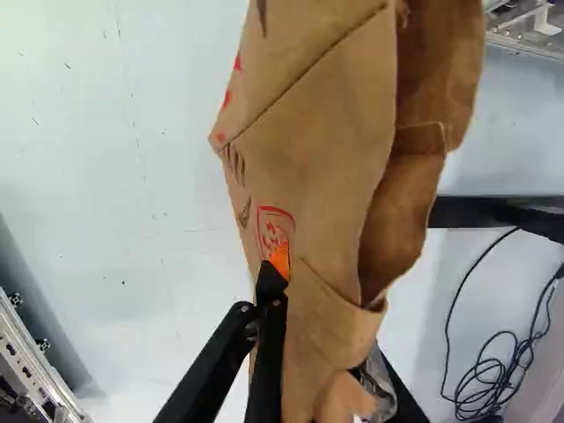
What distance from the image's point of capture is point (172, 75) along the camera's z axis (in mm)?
308

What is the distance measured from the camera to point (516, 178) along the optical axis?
1.487 ft

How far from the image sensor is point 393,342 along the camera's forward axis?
51.9 centimetres

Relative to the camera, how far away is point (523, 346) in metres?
0.660

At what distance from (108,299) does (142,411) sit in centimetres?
30.8

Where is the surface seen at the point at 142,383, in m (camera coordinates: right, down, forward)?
(-0.323, 0.357, 0.449)

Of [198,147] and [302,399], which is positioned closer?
[302,399]

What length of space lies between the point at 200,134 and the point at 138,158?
0.335ft

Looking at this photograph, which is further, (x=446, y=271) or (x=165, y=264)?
(x=446, y=271)

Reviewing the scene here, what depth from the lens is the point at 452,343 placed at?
0.565 metres

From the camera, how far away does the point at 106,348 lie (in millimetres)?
410

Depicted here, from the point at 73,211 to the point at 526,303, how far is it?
109.4cm

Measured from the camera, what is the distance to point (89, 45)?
0.917 feet

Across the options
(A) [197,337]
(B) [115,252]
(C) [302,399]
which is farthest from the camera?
(A) [197,337]

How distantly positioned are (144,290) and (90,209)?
0.165 meters

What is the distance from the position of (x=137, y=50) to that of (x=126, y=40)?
0.018 meters

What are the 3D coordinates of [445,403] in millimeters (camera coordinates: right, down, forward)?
(499, 589, 655)

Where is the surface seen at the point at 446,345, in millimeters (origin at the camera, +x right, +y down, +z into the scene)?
(423, 339, 563)

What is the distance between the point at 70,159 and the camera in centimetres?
30.9

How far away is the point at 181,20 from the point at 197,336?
1.789 ft

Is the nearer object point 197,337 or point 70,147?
point 70,147

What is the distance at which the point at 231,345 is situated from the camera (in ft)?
0.345

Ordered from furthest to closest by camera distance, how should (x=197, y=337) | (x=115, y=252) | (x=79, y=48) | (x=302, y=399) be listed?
1. (x=197, y=337)
2. (x=115, y=252)
3. (x=79, y=48)
4. (x=302, y=399)
